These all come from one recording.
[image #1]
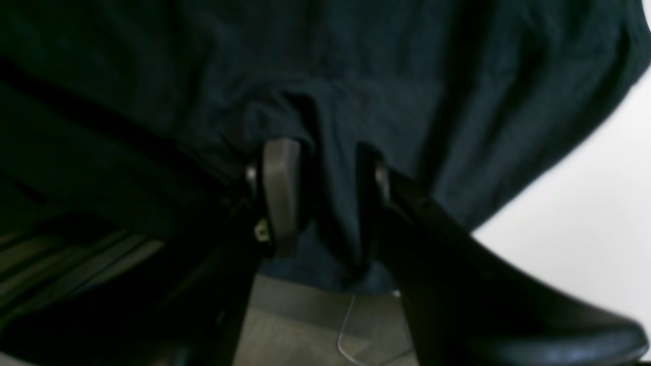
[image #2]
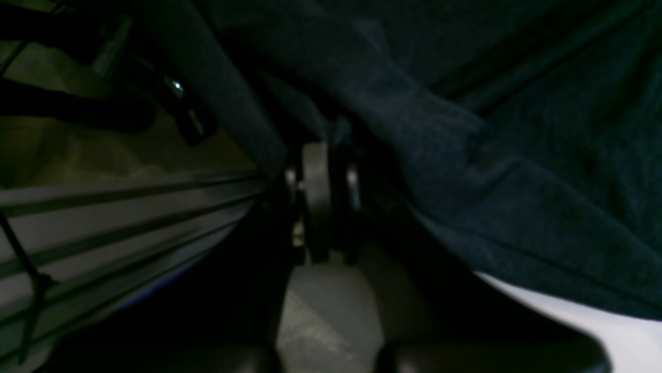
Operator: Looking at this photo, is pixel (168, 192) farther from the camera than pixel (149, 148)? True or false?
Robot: false
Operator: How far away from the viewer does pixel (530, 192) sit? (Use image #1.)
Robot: 0.172 metres
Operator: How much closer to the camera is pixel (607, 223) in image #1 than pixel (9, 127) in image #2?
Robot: 0.868 metres
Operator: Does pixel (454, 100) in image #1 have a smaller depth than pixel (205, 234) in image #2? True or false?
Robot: true
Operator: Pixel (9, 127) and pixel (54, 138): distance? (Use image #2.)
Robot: 0.198 metres
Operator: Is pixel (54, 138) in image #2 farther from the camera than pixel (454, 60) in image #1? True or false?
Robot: true
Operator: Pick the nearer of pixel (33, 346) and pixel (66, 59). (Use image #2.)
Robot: pixel (33, 346)
